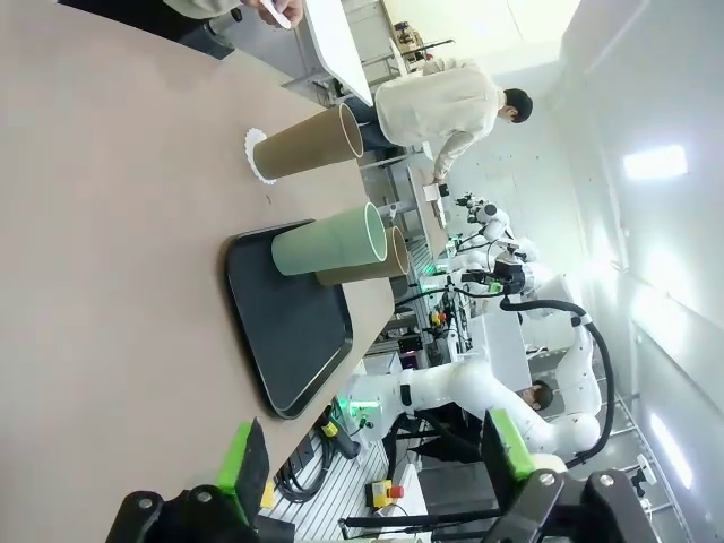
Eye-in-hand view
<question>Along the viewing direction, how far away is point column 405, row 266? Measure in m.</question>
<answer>0.720 m</answer>
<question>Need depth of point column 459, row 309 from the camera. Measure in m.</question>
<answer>3.050 m</answer>
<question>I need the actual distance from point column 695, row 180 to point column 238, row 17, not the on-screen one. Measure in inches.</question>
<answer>113.8 in</answer>
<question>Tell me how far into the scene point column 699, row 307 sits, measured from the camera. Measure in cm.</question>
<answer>227.5 cm</answer>
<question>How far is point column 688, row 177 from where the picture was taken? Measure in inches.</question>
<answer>85.0 in</answer>
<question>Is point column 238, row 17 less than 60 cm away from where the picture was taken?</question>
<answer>No</answer>
